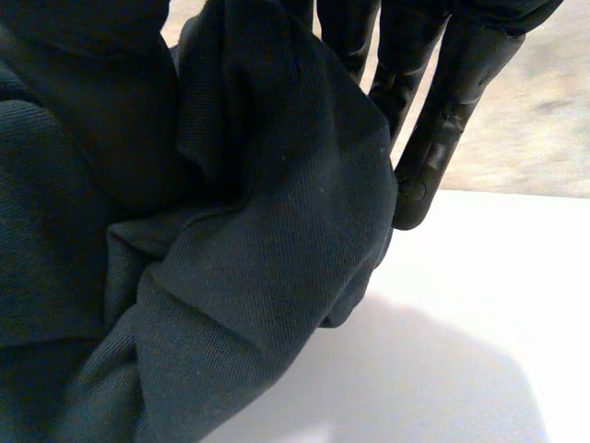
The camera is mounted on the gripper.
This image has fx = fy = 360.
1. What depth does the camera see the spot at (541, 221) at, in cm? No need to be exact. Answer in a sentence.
The spot at (541, 221) has a depth from the camera of 33 cm.
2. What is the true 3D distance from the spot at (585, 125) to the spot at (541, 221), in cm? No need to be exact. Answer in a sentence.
The vector from the spot at (585, 125) to the spot at (541, 221) has a length of 18 cm.
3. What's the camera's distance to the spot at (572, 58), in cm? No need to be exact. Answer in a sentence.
The spot at (572, 58) appears at a camera distance of 40 cm.
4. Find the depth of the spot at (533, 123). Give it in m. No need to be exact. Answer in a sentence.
From where the picture was taken, the spot at (533, 123) is about 0.43 m away.
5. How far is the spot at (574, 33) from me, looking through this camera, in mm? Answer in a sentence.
The spot at (574, 33) appears at a camera distance of 392 mm.
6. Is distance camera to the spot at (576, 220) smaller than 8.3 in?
no
